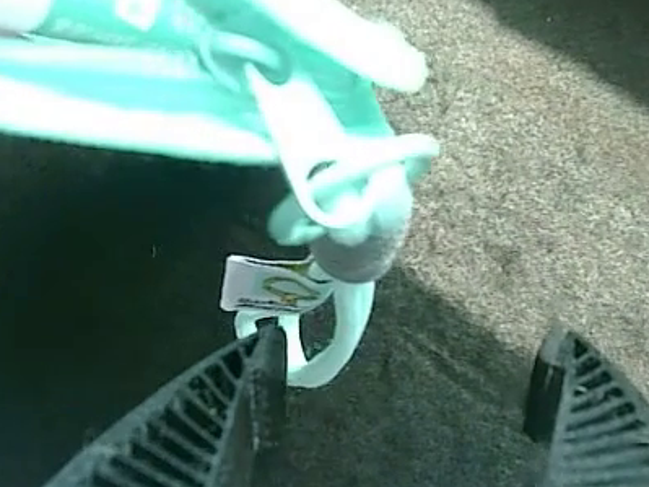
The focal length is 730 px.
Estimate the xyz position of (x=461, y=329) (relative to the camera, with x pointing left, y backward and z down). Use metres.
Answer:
(-0.049, -0.260, 0.031)

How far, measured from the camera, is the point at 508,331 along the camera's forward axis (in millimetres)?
260

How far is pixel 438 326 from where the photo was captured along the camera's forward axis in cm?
26.0

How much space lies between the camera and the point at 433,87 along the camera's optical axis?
279 mm

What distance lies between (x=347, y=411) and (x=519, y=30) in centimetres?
16.1

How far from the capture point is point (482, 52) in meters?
0.283

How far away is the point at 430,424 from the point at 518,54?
14.4 centimetres

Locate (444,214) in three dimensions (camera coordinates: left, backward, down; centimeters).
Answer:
(-4.4, -26.9, -1.1)

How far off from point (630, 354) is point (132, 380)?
174mm

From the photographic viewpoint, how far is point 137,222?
0.860 ft

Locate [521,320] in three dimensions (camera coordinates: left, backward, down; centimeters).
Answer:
(-7.1, -26.1, 2.7)

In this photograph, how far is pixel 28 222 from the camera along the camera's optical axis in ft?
0.855

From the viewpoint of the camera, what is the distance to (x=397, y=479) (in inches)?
9.79

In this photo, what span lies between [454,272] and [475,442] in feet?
0.194

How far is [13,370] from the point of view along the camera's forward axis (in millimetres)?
250

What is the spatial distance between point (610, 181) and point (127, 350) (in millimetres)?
186

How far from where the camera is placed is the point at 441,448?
251mm

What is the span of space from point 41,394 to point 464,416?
0.469 ft
